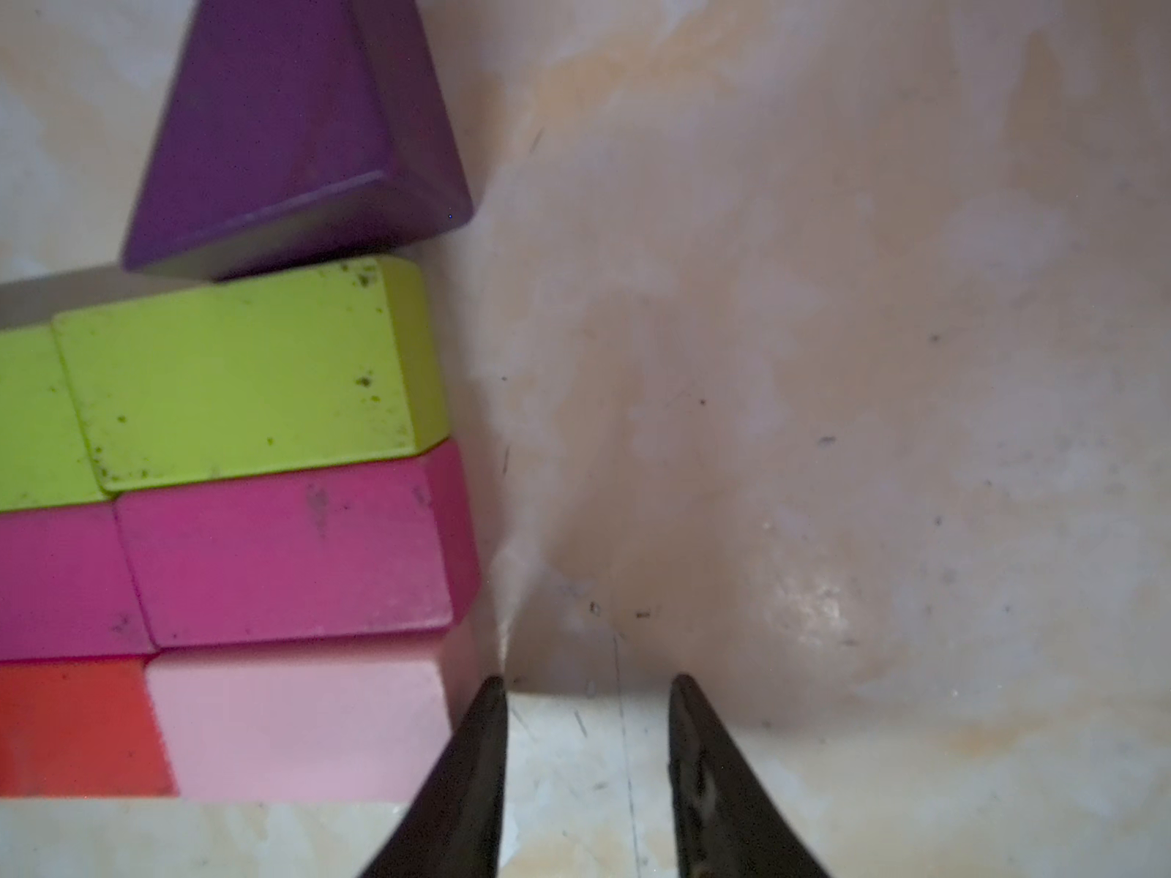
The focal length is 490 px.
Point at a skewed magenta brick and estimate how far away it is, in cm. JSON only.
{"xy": [313, 553], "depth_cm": 8.6}
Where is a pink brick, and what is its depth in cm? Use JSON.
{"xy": [6, 587], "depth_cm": 9.4}
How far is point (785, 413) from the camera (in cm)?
8.8
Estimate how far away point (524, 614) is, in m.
0.100
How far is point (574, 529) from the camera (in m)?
0.096
